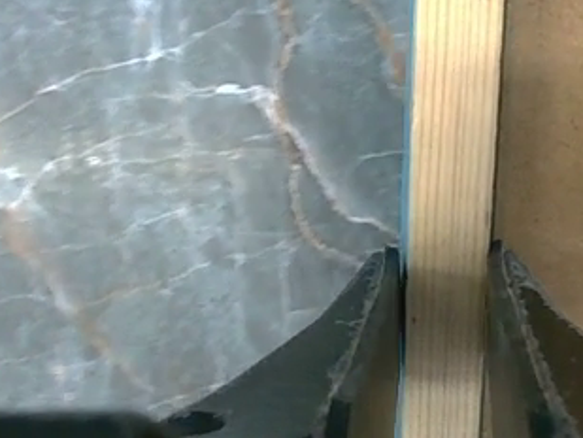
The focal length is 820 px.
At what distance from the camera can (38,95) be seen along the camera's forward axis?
157 mm

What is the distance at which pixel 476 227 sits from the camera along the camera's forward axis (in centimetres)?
14.1

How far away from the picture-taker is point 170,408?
6.82 inches

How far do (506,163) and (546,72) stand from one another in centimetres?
1.8

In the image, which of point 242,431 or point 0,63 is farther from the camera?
point 0,63

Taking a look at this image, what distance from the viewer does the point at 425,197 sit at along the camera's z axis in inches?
5.57

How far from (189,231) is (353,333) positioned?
0.066 metres

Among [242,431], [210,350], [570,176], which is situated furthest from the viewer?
[210,350]

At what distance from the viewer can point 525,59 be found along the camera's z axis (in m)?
0.142

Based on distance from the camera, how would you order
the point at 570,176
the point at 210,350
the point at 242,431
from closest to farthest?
1. the point at 242,431
2. the point at 570,176
3. the point at 210,350

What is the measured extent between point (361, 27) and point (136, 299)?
0.068 metres

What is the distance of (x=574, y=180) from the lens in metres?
0.147

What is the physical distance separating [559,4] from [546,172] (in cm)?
3.1

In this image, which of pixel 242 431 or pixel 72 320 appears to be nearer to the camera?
pixel 242 431

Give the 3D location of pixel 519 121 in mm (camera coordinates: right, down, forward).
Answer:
(42, -18, 145)

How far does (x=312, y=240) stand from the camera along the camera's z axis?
0.160 metres

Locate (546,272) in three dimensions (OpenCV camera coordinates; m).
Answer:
(0.049, 0.011, 0.153)

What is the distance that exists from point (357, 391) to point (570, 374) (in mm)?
23

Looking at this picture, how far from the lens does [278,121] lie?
154 millimetres

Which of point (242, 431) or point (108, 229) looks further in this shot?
point (108, 229)

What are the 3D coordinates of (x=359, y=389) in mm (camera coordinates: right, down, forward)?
(8, 18, 89)

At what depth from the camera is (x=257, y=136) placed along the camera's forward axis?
0.155 m

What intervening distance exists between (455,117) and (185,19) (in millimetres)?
52
